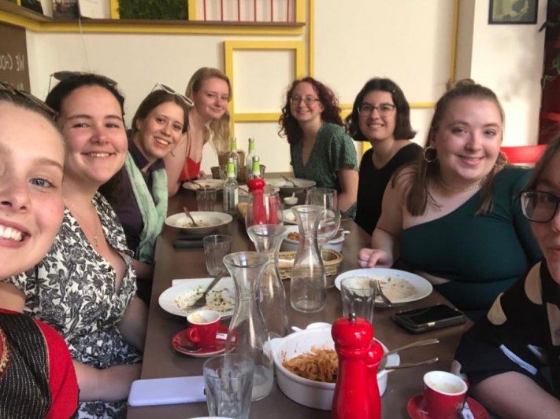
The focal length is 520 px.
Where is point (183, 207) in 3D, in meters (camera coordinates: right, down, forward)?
(-0.48, -0.01, 2.62)

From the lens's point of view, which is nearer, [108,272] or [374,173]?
[108,272]

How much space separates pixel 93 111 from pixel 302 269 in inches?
32.5

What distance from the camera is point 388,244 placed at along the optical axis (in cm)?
186

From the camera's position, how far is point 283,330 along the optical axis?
1160mm

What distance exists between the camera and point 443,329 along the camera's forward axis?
3.94 ft

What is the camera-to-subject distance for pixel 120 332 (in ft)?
5.32

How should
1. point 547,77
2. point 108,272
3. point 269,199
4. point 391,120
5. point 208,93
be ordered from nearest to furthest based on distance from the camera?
point 108,272 < point 269,199 < point 391,120 < point 208,93 < point 547,77

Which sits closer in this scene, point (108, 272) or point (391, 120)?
point (108, 272)

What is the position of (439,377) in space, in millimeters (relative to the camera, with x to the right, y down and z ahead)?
(274, 289, 889)

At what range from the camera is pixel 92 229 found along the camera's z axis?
1.61 m

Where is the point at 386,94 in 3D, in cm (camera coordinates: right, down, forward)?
(52, -56, 252)

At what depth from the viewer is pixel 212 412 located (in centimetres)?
88

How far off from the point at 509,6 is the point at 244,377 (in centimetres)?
399

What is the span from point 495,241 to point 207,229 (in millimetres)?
1080

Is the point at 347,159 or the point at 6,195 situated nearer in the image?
the point at 6,195

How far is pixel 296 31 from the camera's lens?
4135mm

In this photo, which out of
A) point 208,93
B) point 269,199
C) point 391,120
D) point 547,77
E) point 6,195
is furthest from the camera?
point 547,77

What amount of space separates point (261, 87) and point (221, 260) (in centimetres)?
290

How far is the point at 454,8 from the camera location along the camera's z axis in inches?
166

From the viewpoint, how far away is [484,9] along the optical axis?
3.97 meters

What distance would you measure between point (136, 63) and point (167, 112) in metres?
1.86

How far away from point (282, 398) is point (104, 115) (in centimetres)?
107
